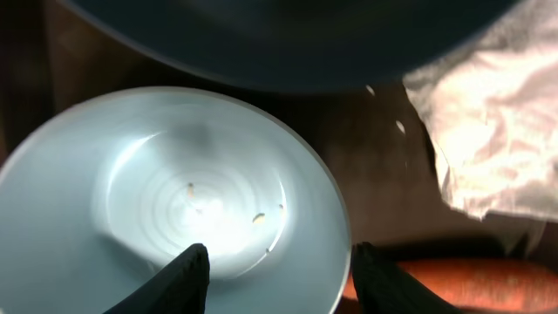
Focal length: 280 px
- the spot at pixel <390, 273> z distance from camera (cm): 7.0
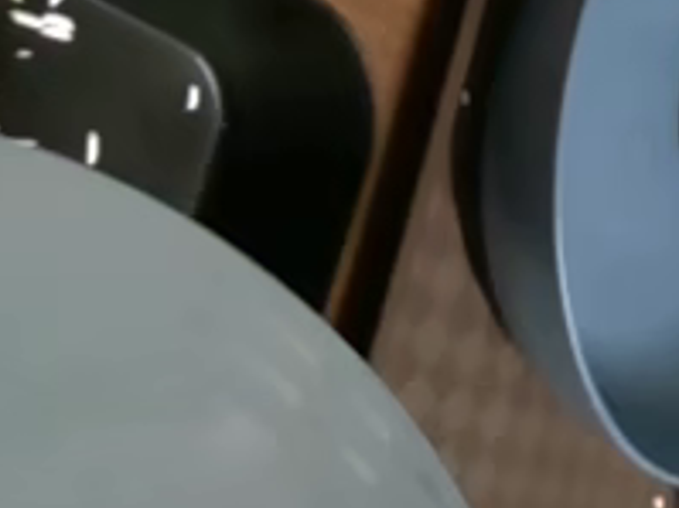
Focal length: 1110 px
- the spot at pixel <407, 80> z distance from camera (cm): 29.8
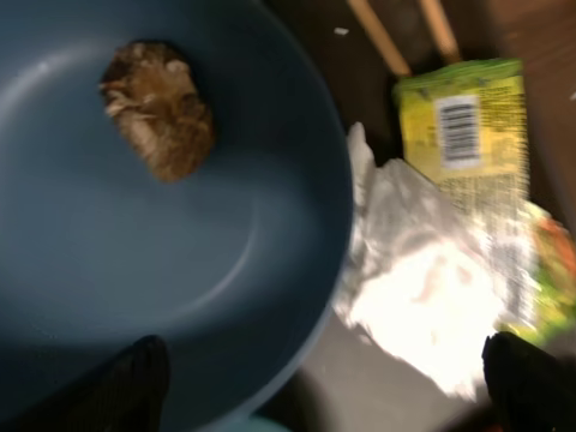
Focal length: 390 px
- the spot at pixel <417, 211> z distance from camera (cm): 16.4
